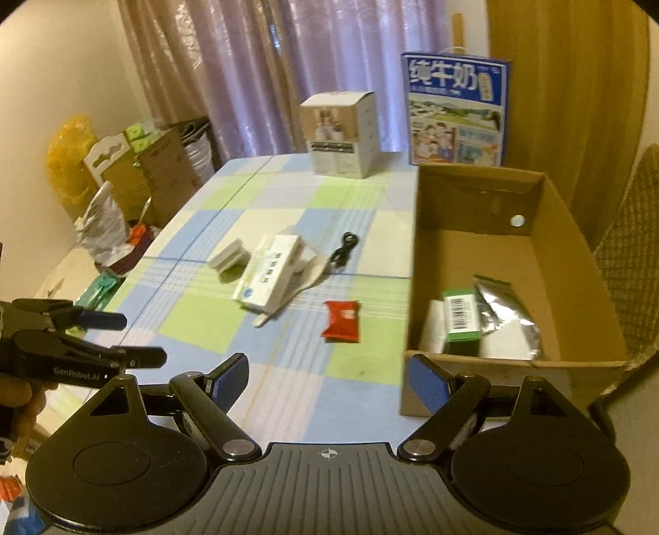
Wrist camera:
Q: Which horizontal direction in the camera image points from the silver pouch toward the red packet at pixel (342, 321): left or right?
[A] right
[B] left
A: B
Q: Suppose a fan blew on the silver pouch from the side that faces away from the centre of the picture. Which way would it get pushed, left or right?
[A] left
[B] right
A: A
